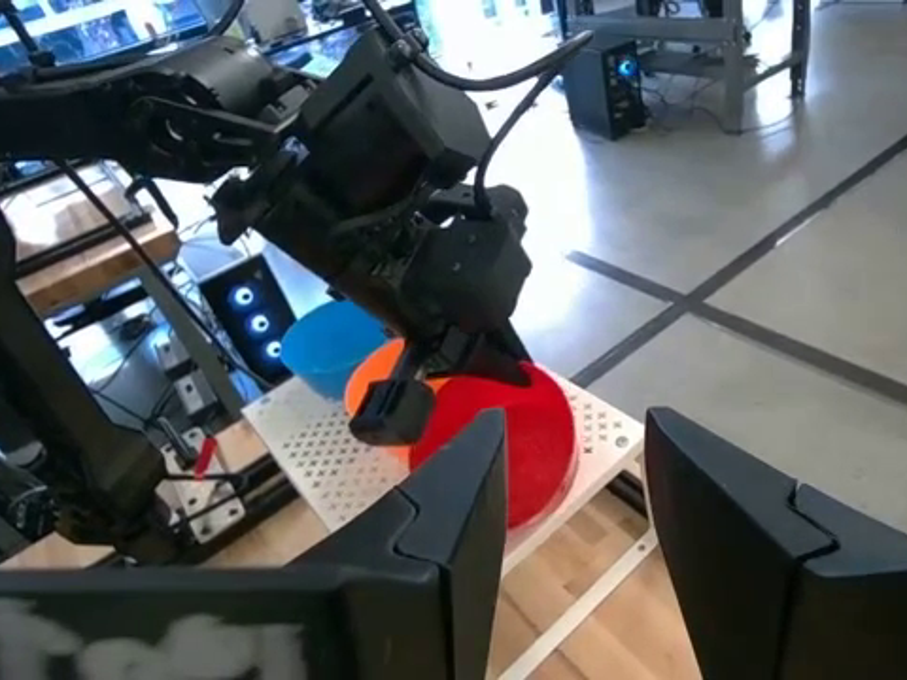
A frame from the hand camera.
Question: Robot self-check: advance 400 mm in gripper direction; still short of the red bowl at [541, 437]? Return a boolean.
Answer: False

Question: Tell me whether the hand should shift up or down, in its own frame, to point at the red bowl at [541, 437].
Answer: Down

